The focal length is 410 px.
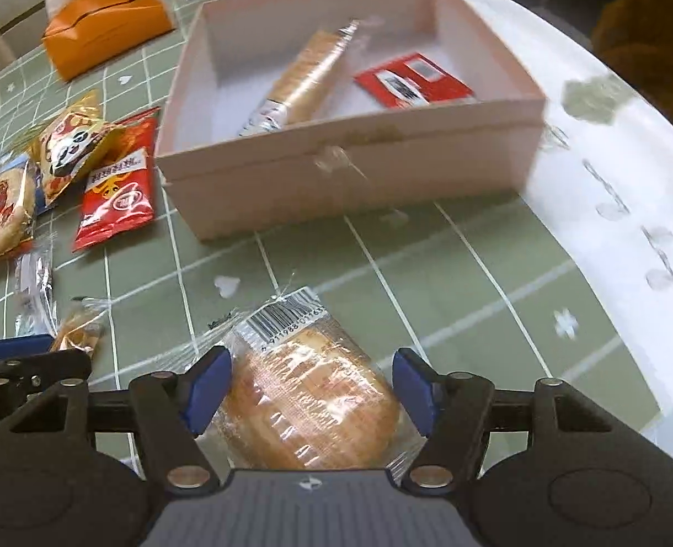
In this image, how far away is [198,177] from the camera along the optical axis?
19.2cm

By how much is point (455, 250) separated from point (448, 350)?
0.055 metres

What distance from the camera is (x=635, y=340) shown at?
0.174m

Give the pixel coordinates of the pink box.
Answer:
(343, 174)

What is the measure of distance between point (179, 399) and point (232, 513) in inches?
1.69

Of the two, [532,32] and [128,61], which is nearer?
[532,32]

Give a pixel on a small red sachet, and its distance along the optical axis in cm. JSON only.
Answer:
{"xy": [411, 88], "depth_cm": 27.7}

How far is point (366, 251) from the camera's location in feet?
0.715

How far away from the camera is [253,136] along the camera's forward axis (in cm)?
17.6

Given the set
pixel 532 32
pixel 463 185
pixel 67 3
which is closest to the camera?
pixel 463 185

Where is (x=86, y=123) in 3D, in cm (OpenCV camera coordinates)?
(-19.6, -11.8, 26.7)

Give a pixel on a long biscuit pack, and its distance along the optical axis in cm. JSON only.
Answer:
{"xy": [306, 81], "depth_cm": 25.5}

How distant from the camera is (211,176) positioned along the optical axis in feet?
0.634

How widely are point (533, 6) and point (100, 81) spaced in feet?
7.902

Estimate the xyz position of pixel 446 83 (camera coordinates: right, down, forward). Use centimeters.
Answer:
(8.3, -13.9, 27.5)

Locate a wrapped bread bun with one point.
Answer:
[306,398]

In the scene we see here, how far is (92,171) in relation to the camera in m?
0.272

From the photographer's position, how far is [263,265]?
0.727 feet

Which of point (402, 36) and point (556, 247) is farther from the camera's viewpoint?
point (402, 36)

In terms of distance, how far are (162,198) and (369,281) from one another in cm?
15.5

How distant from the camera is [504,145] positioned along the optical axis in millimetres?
196
